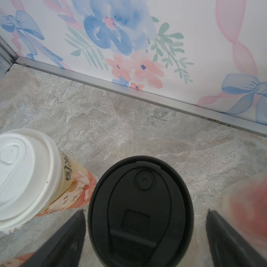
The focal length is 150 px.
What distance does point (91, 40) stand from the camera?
333 mm

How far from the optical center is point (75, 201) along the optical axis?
0.730ft

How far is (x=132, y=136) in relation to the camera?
338 mm

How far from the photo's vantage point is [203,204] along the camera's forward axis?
0.266 m

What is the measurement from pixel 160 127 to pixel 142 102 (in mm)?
76

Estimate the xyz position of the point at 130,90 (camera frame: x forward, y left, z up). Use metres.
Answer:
(0.393, 0.006, 0.104)

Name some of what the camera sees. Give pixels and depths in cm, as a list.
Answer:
- black-lidded cup [141, 185]: 11.9 cm
- white-lidded cup [5, 180]: 14.2 cm

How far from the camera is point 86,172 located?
0.257 m

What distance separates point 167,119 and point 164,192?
0.801 feet

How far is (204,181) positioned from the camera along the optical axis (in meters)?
0.280

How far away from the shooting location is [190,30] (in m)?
0.230

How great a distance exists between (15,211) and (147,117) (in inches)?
10.59

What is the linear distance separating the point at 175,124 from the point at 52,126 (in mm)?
286

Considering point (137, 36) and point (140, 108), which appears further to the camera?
point (140, 108)

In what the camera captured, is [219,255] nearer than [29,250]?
Yes

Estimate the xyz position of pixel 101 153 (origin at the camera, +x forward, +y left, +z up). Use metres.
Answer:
(0.333, 0.068, -0.041)

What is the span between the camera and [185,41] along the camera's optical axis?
0.812 feet
